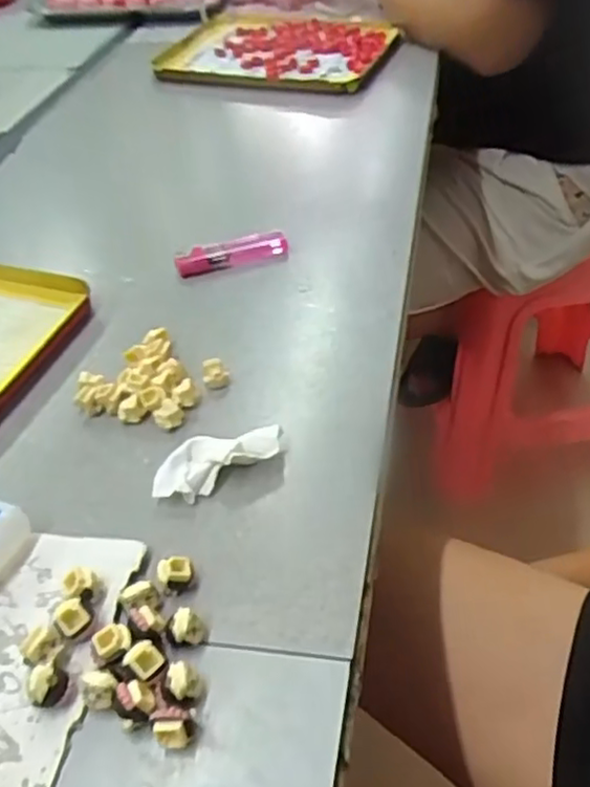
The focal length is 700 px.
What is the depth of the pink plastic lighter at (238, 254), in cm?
50.9
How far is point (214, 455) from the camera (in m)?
0.35
